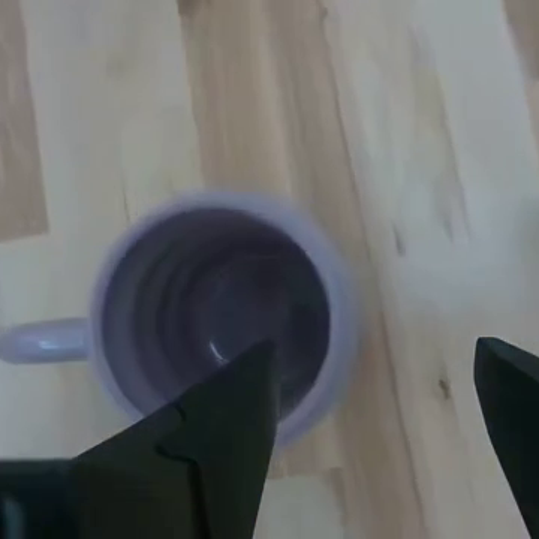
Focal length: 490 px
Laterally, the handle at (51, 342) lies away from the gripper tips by 0.102m to the left.
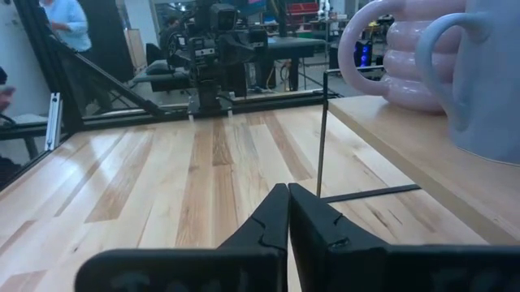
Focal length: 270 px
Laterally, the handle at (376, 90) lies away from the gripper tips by 0.100m to the right.
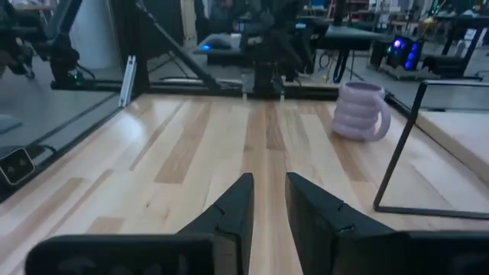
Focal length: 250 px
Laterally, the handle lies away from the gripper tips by 0.235m to the right.
